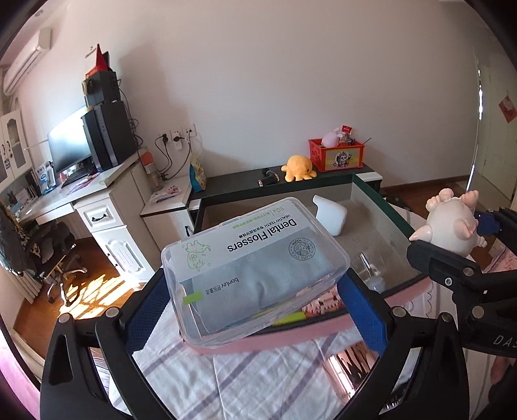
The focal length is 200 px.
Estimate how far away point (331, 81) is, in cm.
106.2
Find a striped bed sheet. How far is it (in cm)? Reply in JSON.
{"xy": [245, 381], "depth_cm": 14.2}
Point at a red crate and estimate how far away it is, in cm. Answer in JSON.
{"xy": [336, 153], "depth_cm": 112.8}
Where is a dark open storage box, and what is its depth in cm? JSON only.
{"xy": [277, 189], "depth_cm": 33.7}
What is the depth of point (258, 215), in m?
0.11
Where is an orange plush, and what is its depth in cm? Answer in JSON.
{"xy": [297, 168], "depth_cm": 107.8}
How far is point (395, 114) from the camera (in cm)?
119.0
